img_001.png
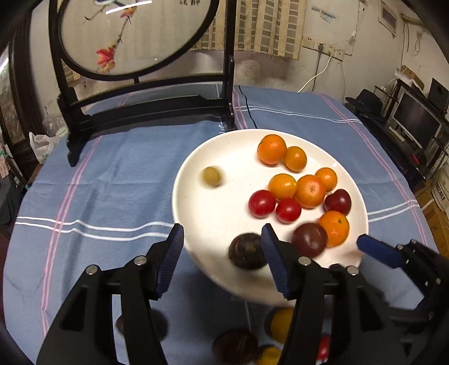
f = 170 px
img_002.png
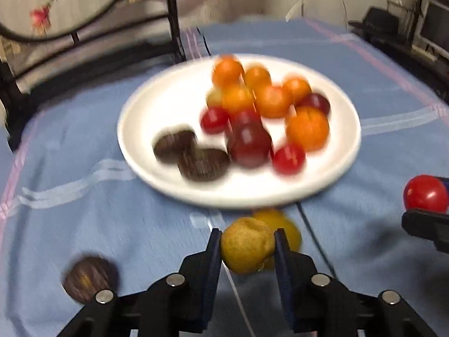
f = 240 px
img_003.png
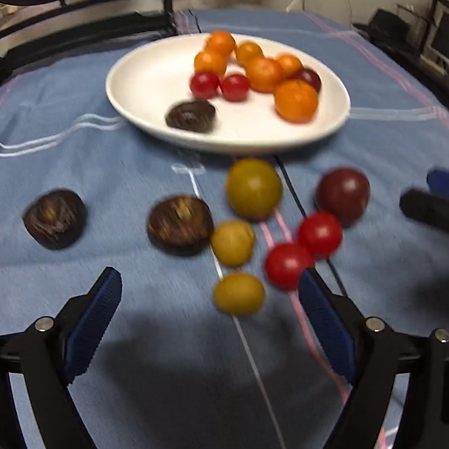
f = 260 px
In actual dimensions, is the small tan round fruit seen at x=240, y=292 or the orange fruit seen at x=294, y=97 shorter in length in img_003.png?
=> The small tan round fruit.
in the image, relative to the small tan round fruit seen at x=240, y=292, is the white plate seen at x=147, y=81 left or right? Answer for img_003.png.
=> Left.
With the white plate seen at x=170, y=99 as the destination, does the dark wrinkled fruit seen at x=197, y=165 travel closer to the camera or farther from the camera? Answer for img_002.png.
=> Farther.
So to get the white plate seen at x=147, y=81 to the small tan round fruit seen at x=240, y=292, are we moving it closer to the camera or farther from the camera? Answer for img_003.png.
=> Closer.
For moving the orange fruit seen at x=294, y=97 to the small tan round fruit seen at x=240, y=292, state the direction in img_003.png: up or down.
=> Down.
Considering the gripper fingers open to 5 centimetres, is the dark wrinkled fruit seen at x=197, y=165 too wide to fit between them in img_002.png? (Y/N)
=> N.
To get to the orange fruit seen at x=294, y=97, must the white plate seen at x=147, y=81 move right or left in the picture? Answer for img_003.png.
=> Right.
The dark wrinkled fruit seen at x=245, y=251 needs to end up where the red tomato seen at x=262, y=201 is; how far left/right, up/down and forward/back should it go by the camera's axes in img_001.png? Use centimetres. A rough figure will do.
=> 2 centimetres right, 4 centimetres up, 3 centimetres forward.
